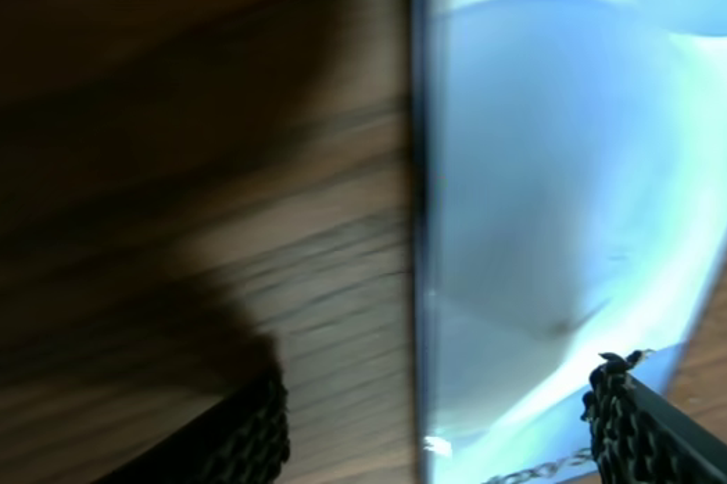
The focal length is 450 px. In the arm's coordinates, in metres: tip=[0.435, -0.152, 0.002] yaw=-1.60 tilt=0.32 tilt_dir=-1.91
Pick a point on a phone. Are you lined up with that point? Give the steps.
Phone: pixel (606, 93)
Going straight down, the gripper lands at: (407, 361)
Gap right in the picture: about 0.037 m
Gap up in the picture: about 0.059 m
Picture right, in the arm's axes = (cos(yaw), sin(yaw)) = (cos(-1.60), sin(-1.60)) = (-0.029, -1.000)
Picture up, in the arm's axes = (-sin(yaw), cos(yaw)) = (1.000, -0.029)
Move = gap right * picture right + gap up * picture up = 0.037 * (-0.029, -1.000) + 0.059 * (1.000, -0.029) = (0.058, -0.039) m
New position = tip + move = (0.435, -0.152) + (0.058, -0.039) = (0.493, -0.191) m
Distance to move = sqrt(0.058^2 + (-0.039)^2) = 0.070 m
Lined up (within 0.02 m)? 0.070 >= 0.02, so no
